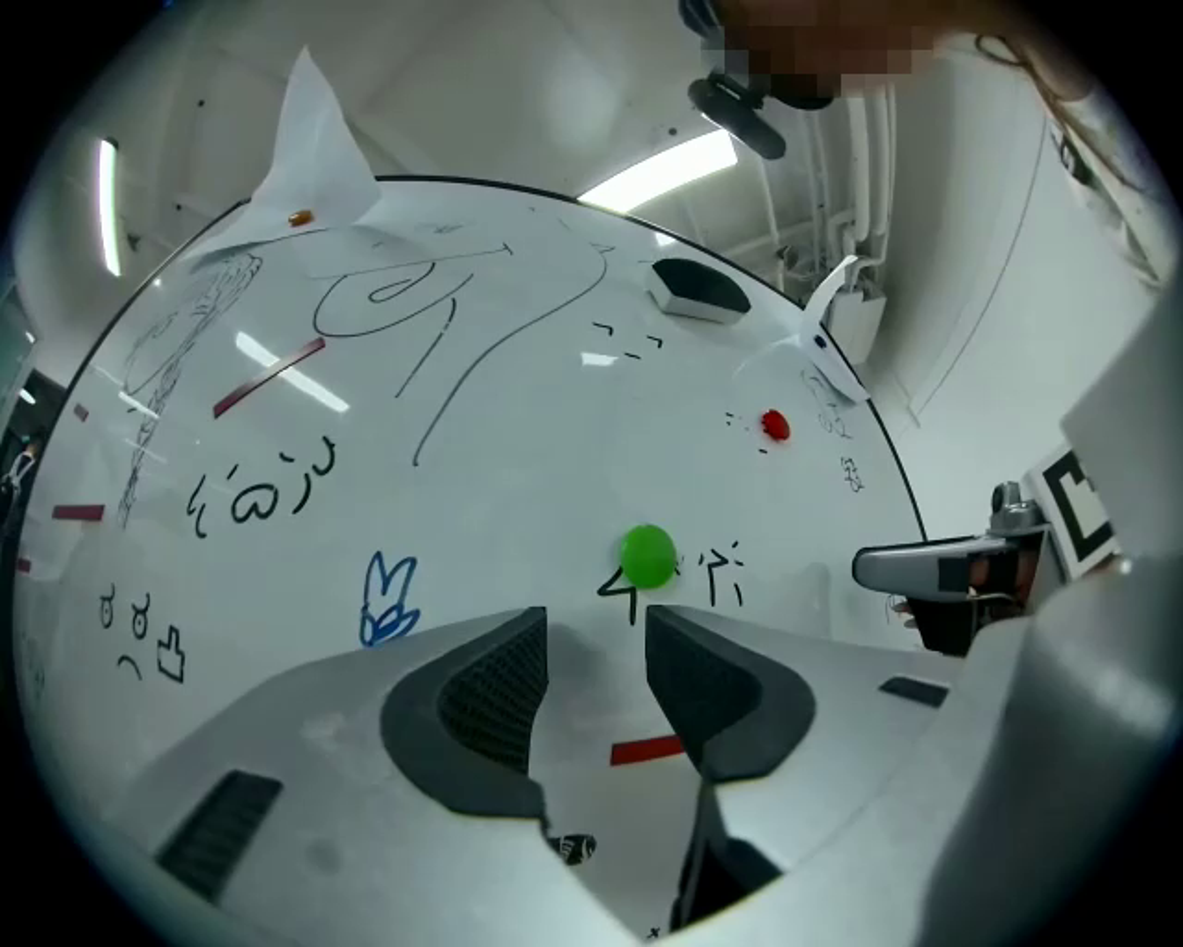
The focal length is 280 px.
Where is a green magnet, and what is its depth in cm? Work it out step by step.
Position in the image: (647, 553)
Endpoints: (648, 524), (648, 589)
Span in the image = 589 − 524 = 65 px
True span ≈ 3.0 cm
Distance from the camera = focal length × true span ÷ span in the image = 280 × 3.0 ÷ 65 = 12.9 cm
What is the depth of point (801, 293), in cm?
183.5
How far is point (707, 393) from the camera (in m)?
0.206
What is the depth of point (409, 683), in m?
0.050
